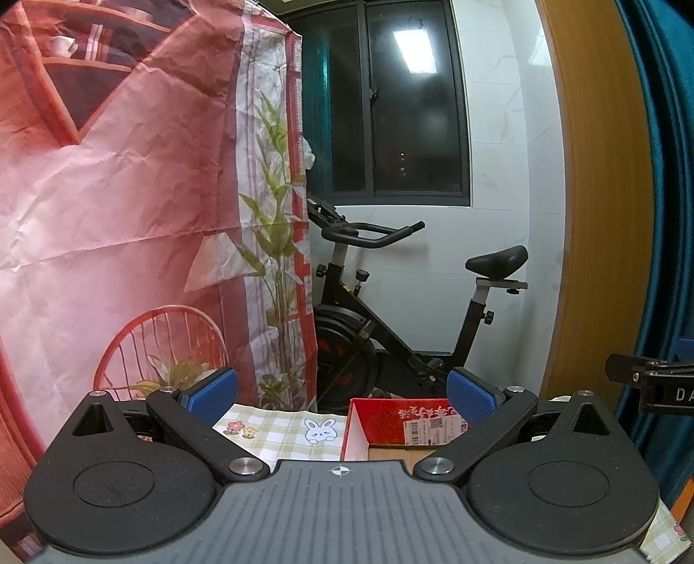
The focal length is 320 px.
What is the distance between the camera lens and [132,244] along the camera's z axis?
51.9cm

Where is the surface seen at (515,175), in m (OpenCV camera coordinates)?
(0.779, -0.530, 1.234)

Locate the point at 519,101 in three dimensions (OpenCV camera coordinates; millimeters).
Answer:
(811, -877, 1122)

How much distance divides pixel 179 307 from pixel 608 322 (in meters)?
1.14

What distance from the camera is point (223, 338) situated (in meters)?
0.80

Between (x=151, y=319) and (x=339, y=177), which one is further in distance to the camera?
(x=339, y=177)

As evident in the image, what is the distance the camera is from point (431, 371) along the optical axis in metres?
1.10

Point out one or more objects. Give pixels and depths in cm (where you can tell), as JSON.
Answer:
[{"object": "dark window", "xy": [381, 100]}, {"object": "checked tablecloth", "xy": [277, 429], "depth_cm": 70.0}, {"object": "creased red printed backdrop", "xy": [109, 195], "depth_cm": 45.1}, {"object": "black exercise bike", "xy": [373, 318], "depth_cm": 133.2}]

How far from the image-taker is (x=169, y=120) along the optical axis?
54.8 cm

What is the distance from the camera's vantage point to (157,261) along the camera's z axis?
584 mm

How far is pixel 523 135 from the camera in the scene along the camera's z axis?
3.823 ft

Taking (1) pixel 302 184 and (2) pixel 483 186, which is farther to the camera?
(2) pixel 483 186

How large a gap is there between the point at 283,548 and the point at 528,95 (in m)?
1.53

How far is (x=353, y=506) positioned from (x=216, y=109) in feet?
2.83

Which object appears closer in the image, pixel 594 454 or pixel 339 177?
pixel 594 454

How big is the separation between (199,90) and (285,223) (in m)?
0.53

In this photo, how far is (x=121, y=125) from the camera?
0.44 meters

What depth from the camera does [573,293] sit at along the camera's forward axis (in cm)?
74.3
